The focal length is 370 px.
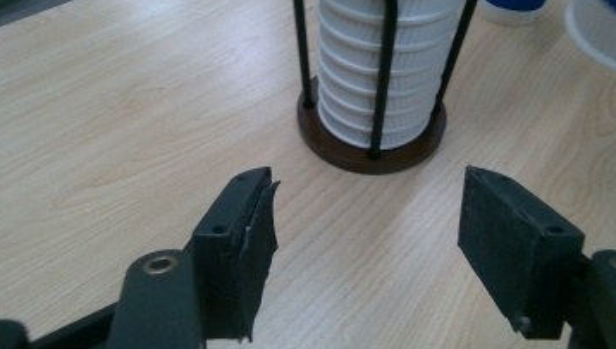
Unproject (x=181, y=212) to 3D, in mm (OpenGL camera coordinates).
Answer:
(-77, -23, -234)

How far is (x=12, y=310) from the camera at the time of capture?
0.202m

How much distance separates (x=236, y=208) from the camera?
0.079 meters

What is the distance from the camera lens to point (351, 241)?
0.218 meters

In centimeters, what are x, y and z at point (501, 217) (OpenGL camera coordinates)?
(4.3, -1.0, -8.0)

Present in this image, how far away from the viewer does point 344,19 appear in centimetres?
18.2

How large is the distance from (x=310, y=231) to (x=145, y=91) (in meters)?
0.183

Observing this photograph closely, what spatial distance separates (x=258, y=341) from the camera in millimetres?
187

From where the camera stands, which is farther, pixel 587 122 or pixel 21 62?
pixel 21 62

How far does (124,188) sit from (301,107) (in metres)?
0.129

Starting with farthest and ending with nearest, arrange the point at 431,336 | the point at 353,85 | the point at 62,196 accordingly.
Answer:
1. the point at 62,196
2. the point at 353,85
3. the point at 431,336

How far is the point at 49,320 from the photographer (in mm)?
197

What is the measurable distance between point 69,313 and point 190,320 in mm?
187

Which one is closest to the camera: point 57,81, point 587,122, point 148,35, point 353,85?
point 353,85

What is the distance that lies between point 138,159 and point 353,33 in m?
0.169

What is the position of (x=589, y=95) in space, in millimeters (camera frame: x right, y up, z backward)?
(226, 64, -285)

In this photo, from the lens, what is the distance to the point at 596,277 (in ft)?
0.198

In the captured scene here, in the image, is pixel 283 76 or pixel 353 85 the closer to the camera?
pixel 353 85

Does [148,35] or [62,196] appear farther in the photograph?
[148,35]

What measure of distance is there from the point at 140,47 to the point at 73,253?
19.9cm

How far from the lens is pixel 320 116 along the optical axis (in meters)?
0.258

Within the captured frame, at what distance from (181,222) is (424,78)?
0.165m

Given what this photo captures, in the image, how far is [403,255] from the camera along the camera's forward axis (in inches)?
8.30
